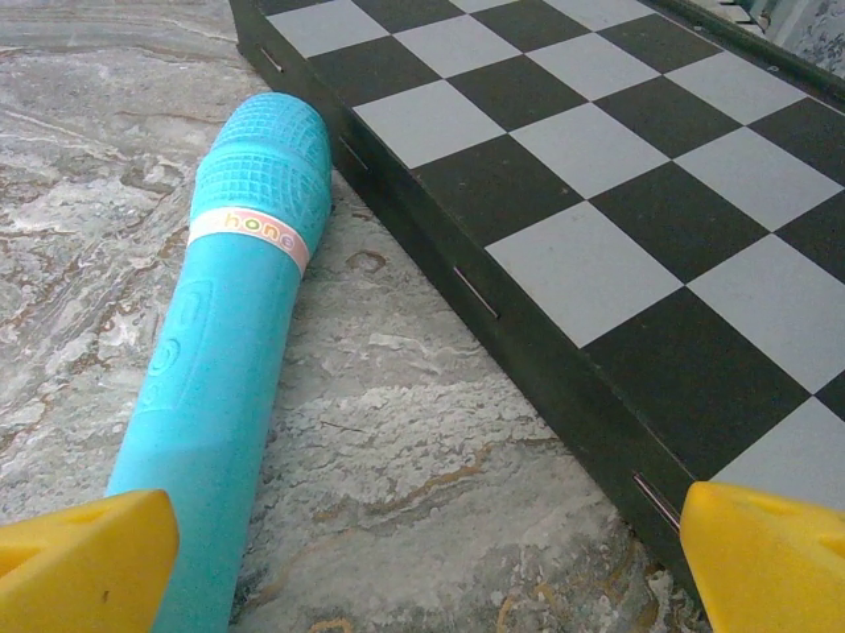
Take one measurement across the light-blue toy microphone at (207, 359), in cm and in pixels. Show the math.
Real size ≈ 3.1 cm
Edges: (158, 347), (279, 377)
Size in pixels = √((279 - 158)² + (377 - 347)²) = 125 px
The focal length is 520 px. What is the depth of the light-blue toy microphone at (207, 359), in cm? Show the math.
Distance from the camera = focal length × real size / size in pixels = 520 × 3.1 / 125 = 12.9 cm
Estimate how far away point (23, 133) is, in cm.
23.1
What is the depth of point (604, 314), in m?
0.135
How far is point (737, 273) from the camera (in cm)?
14.6
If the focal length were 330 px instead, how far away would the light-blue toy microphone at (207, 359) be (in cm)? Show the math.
Distance from the camera = focal length × real size / size in pixels = 330 × 3.1 / 125 = 8.2 cm
